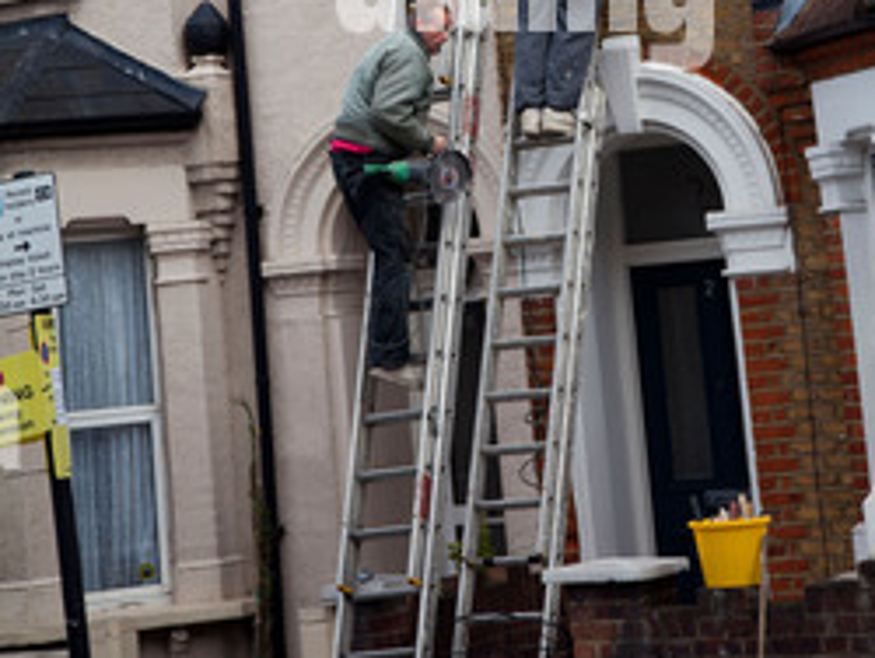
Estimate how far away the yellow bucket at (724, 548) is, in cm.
1093.8
